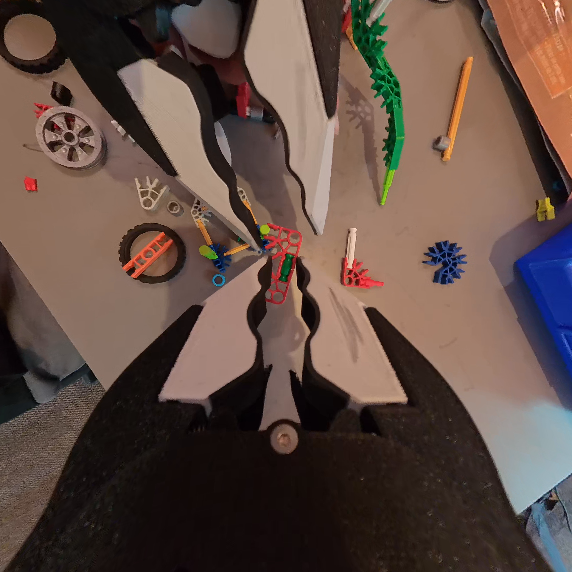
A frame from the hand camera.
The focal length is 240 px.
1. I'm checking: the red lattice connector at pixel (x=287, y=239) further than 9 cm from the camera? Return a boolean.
true
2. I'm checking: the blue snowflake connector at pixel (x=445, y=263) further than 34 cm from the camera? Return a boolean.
false
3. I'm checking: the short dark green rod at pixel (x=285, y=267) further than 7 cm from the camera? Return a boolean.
true
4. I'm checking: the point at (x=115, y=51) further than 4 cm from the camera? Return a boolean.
true
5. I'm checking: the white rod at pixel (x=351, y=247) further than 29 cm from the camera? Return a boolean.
false
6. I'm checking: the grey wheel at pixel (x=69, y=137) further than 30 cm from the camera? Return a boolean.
false
